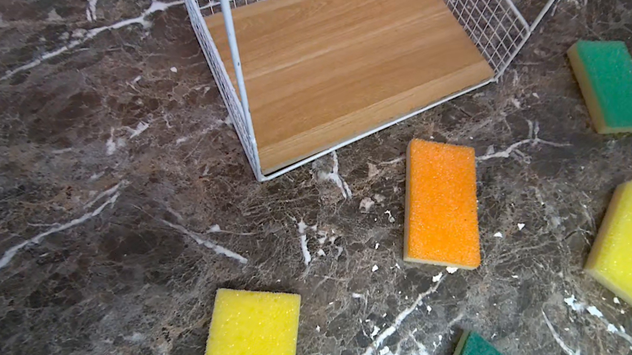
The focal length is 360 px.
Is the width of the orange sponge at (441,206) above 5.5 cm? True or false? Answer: true
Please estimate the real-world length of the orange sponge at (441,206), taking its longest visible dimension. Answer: The actual length of the orange sponge at (441,206) is close to 11.7 cm.
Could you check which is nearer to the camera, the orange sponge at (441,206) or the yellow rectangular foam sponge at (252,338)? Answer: Comparing the orange sponge at (441,206) and the yellow rectangular foam sponge at (252,338), the smaller distance from the camera belongs to the yellow rectangular foam sponge.
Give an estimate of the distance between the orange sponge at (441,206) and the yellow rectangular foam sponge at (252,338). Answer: Measured in 3D, the distance from the orange sponge at (441,206) to the yellow rectangular foam sponge at (252,338) is 20.1 cm.
